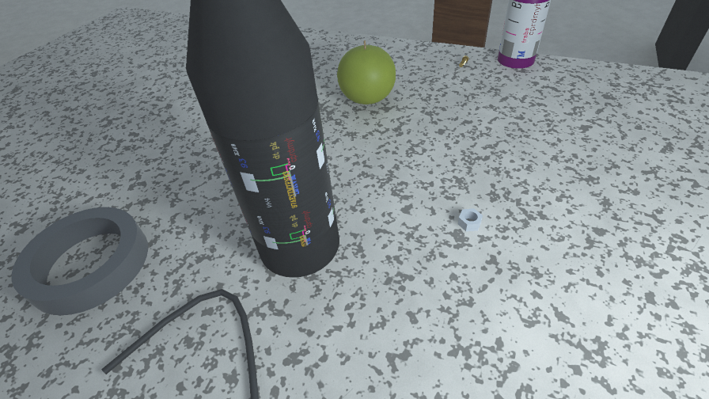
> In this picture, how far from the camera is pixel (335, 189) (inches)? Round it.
roughly 17 inches
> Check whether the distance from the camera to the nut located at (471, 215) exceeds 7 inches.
yes
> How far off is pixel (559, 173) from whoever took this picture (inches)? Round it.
roughly 17 inches
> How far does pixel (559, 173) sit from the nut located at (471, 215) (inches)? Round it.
roughly 5 inches
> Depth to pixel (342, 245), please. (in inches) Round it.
roughly 15 inches
